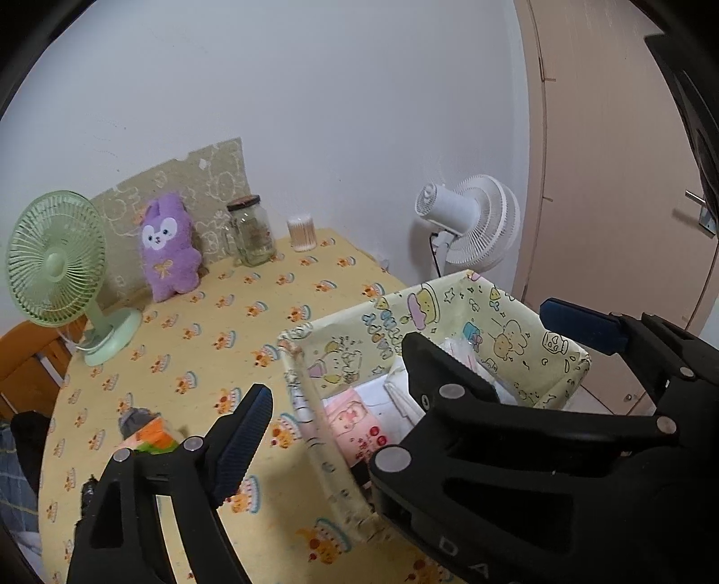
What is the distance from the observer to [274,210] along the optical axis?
0.617 m

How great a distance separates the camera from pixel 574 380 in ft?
0.457

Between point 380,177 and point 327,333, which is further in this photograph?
point 380,177

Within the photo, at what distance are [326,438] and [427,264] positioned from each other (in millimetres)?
872

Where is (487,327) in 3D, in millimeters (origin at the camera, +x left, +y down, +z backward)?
(-120, 13, -247)

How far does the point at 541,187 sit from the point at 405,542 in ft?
3.926

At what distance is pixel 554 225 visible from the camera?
0.878 metres

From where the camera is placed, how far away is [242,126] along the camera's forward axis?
471 millimetres

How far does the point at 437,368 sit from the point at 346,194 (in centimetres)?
68.0

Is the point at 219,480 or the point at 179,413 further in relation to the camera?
the point at 179,413

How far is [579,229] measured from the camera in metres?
0.777

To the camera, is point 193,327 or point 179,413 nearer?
point 179,413

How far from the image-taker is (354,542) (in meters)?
0.156

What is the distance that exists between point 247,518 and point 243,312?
0.314 meters

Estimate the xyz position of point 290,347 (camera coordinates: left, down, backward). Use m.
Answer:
(0.054, 0.025, -0.202)

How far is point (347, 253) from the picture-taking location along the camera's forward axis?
54.4 centimetres

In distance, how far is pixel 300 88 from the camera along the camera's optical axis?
473mm
